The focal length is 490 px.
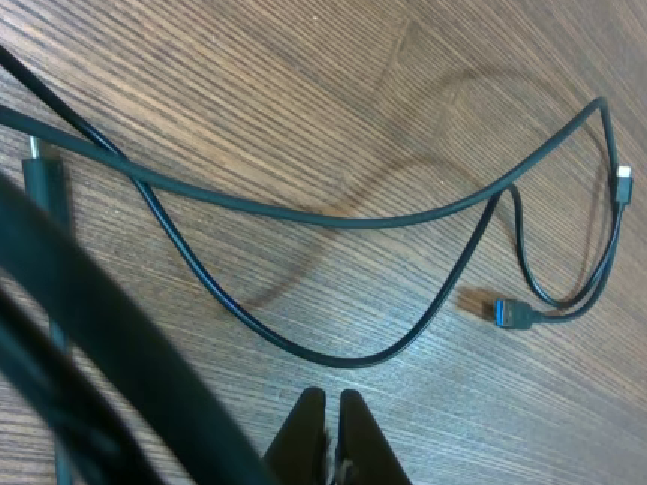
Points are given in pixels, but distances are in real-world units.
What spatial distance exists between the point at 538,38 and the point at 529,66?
1.7 centimetres

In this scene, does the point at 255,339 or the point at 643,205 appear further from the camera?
the point at 643,205

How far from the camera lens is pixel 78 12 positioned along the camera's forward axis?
14.0 cm

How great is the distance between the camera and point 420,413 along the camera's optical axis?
0.220m

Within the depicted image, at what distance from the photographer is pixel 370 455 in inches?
2.60

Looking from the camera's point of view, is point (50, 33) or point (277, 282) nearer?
point (50, 33)

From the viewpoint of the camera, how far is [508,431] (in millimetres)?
255

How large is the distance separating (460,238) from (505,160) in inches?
1.93

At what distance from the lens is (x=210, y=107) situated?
0.531 ft

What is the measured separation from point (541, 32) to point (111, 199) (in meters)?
0.225

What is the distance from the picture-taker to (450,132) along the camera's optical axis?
219 mm

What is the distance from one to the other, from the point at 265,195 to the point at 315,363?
0.068 m

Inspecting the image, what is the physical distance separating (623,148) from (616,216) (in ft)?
0.140

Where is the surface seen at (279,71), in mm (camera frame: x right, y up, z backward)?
(-16, 61, -174)

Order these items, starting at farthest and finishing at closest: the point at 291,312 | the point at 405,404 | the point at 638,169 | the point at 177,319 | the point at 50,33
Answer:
the point at 638,169 → the point at 405,404 → the point at 291,312 → the point at 177,319 → the point at 50,33

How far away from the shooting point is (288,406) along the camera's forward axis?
18.4 centimetres

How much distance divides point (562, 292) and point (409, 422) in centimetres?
12.4

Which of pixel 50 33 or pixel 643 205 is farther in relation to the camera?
pixel 643 205

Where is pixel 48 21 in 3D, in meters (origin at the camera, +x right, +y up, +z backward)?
(-0.077, 0.062, -0.137)

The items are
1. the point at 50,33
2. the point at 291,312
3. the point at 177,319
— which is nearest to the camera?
the point at 50,33

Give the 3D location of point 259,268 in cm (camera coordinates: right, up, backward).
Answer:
(-2.3, -0.9, -17.4)

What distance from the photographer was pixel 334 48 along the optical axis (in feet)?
0.606

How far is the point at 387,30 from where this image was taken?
0.197 m
